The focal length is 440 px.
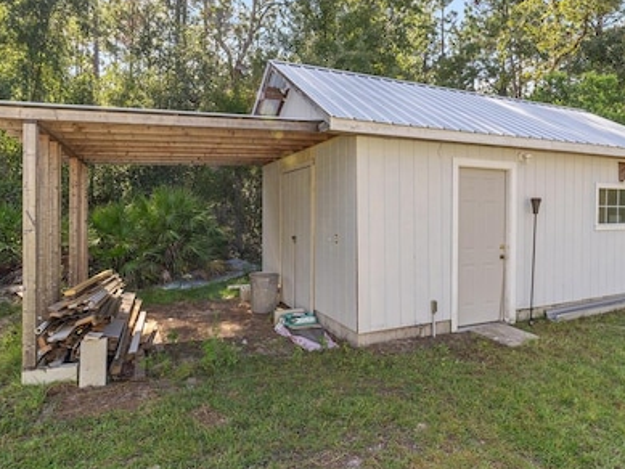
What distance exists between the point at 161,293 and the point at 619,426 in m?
6.66

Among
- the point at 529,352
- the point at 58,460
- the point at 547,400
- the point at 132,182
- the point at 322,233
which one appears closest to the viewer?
the point at 58,460

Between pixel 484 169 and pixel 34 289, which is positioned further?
pixel 484 169

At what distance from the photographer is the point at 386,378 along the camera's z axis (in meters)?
4.03

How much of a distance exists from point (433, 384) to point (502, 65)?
655 inches

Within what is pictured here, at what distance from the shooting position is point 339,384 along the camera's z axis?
391 centimetres

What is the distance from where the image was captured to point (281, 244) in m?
7.25

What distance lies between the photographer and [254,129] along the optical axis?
14.4ft

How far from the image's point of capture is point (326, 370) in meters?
4.24

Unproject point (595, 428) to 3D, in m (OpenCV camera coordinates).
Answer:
(1.95, 1.33, 3.10)

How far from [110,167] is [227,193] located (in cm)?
285

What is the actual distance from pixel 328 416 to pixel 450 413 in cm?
91

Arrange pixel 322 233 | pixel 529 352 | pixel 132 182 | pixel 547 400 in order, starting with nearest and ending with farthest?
pixel 547 400, pixel 529 352, pixel 322 233, pixel 132 182

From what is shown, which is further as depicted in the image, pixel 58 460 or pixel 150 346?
pixel 150 346

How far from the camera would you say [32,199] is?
3.81 meters

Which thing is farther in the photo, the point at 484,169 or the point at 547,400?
the point at 484,169

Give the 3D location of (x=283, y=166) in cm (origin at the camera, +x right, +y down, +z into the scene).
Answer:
(-44, -107, 684)

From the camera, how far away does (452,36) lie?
55.9 ft

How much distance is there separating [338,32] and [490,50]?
7.60m

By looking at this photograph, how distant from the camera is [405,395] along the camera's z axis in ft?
12.0

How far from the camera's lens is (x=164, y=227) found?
840 cm

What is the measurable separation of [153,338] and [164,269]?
3616mm

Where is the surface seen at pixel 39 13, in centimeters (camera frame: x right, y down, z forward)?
(-665, -540, 1071)
